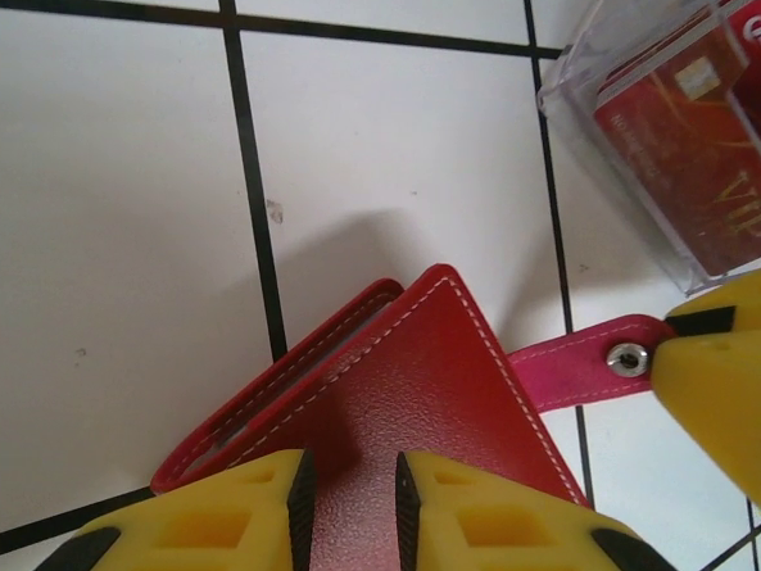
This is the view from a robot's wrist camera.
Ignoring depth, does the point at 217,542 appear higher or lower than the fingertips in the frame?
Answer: Lower
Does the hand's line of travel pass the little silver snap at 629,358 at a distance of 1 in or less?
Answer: No
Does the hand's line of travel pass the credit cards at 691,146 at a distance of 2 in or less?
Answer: No
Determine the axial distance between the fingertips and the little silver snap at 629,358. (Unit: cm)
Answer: 3.8 cm
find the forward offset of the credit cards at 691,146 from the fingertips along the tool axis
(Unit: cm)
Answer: 9.3 cm
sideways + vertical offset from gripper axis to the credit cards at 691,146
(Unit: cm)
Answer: 10.6 cm to the right; 4.2 cm up
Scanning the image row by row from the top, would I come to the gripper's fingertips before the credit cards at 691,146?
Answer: No
